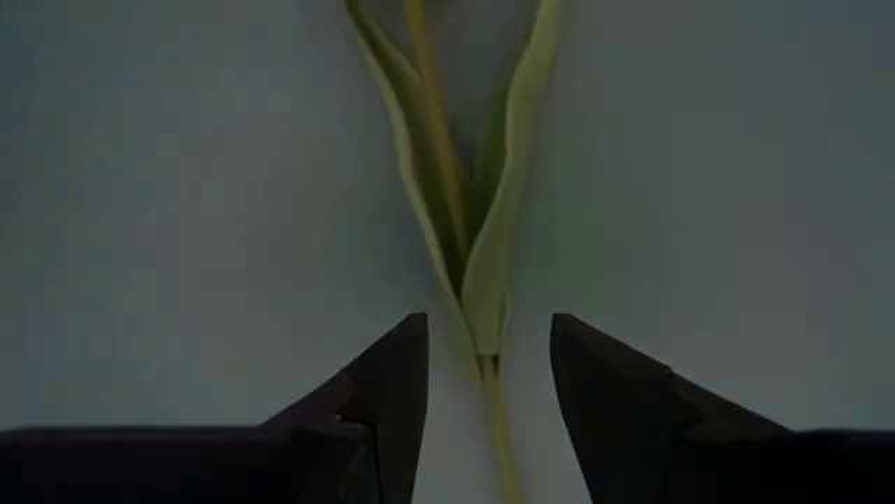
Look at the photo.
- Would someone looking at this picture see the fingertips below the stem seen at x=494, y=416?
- No.
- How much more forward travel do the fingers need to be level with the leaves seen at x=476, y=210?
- 27 mm.
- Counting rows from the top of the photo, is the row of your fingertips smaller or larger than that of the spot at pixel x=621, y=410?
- Smaller.
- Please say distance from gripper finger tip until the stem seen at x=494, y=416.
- 45 mm.
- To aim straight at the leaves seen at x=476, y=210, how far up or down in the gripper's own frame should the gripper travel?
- Up 24 mm.
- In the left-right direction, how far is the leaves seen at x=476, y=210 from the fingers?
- Left 3 mm.
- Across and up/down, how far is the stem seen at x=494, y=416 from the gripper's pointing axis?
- Right 4 mm, then down 40 mm.
